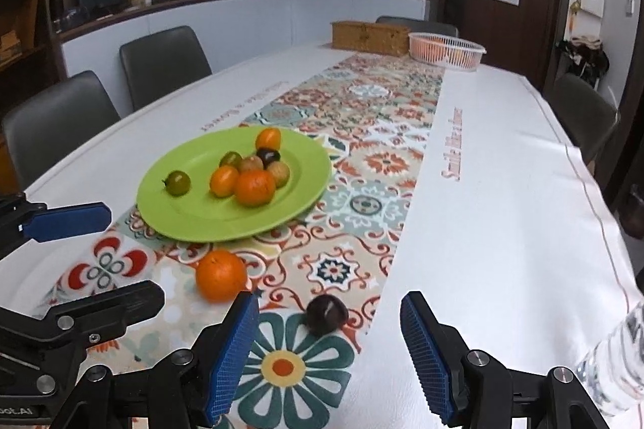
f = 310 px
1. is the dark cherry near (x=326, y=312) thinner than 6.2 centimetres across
yes
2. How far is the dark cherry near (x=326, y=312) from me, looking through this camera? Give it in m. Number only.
0.197
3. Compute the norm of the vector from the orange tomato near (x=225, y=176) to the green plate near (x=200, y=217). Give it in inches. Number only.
1.9
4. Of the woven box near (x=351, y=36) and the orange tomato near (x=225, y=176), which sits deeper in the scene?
woven box
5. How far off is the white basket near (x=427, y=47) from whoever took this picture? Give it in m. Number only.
0.841
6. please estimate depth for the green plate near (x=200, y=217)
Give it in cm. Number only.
28.9
